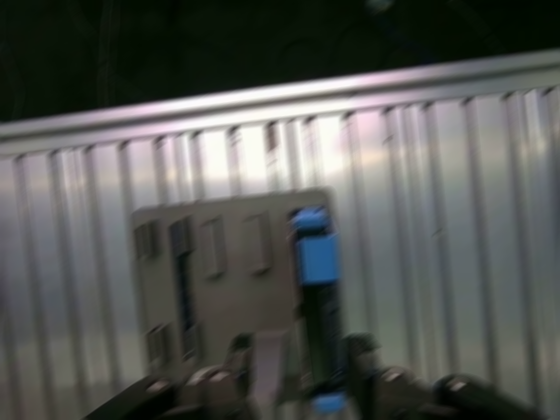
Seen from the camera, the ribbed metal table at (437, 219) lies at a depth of 355 millimeters.
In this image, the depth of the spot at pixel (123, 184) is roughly 371 millimeters.
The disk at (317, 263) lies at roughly 200 millimeters from the camera.
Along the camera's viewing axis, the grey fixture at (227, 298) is 358 millimeters out.
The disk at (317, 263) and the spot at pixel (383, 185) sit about 185 millimeters from each other.
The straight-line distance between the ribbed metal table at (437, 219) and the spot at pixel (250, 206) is 192 millimeters.
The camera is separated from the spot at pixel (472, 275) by 350 millimeters.
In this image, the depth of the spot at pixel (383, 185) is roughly 354 millimeters.
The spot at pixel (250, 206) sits 353 millimeters from the camera.
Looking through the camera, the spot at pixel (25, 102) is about 1249 millimeters away.
